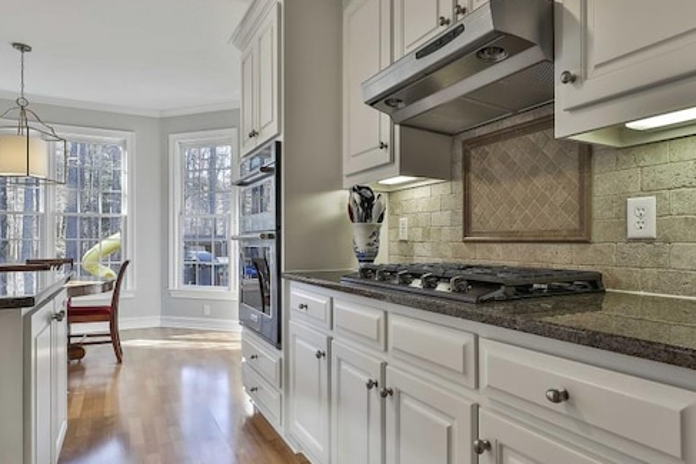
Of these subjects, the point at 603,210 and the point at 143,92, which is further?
the point at 143,92

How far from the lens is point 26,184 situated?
519cm

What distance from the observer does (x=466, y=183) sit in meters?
2.13

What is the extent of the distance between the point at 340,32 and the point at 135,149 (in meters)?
3.97

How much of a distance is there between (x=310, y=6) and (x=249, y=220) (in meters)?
1.24

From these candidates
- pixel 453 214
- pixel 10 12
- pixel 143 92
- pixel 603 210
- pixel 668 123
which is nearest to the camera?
pixel 668 123

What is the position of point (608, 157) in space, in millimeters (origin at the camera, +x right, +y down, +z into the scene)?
(832, -237, 1538)

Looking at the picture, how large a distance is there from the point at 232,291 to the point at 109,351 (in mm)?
1450

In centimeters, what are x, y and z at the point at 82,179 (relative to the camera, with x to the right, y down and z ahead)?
(-305, -60, 549)

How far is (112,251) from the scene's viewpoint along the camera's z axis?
16.6 ft

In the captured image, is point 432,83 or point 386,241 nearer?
point 432,83

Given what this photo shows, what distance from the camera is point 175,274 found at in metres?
5.77

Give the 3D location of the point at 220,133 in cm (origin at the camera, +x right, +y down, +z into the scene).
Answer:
(-149, -115, 563)

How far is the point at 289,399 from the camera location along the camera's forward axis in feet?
7.69

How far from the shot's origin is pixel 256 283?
278cm

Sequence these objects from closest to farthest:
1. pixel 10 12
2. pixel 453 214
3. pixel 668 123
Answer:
pixel 668 123
pixel 453 214
pixel 10 12

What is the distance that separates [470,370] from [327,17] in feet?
6.86

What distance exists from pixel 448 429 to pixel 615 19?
3.64ft

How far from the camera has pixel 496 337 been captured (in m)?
1.08

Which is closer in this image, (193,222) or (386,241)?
(386,241)

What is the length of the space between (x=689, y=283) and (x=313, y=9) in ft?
6.94

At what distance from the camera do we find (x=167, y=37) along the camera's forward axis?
3825 millimetres

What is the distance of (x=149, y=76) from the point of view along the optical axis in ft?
15.3
